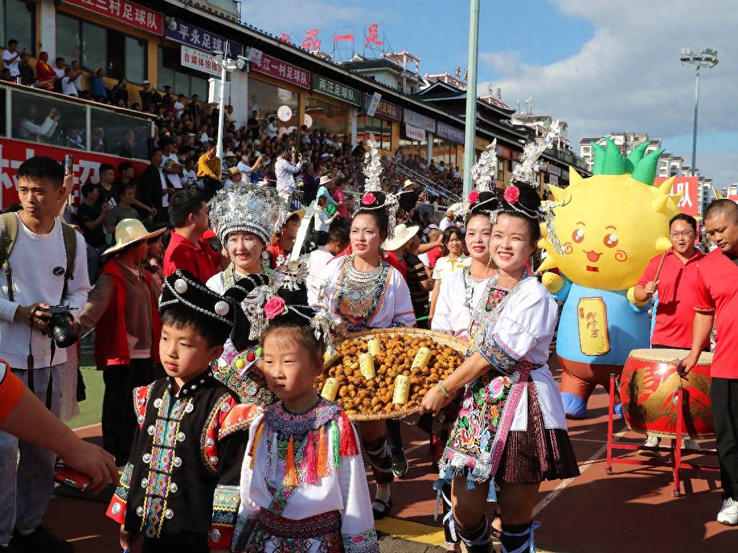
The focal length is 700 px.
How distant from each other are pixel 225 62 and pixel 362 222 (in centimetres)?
1113

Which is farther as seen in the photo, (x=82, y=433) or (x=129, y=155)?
(x=129, y=155)

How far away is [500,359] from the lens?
3120 millimetres

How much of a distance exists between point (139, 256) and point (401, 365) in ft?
7.94

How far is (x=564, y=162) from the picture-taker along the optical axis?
50.9 m

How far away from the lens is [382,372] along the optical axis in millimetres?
3929

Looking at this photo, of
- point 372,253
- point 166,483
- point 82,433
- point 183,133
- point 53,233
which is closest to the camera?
point 166,483

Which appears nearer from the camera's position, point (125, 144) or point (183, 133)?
point (125, 144)

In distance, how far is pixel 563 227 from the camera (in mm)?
6824

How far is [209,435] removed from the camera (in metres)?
2.61

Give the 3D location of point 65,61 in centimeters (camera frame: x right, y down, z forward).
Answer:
(-693, -492, 1605)

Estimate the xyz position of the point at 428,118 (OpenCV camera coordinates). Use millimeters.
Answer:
(2761, -7359, 32315)

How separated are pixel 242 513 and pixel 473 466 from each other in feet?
3.69

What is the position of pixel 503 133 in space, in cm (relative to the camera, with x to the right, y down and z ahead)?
(798, -851, 4103)

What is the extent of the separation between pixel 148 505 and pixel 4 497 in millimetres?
1437

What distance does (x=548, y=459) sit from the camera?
124 inches

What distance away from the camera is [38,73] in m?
13.6

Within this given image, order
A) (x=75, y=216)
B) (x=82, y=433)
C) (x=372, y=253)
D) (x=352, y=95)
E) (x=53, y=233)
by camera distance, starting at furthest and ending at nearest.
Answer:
(x=352, y=95) > (x=75, y=216) > (x=82, y=433) > (x=372, y=253) > (x=53, y=233)

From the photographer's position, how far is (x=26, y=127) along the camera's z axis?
29.9ft

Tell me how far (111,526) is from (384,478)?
1.71 metres

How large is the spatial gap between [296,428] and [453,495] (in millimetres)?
1129

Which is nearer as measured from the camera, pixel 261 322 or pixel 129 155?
pixel 261 322

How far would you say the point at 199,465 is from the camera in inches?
104
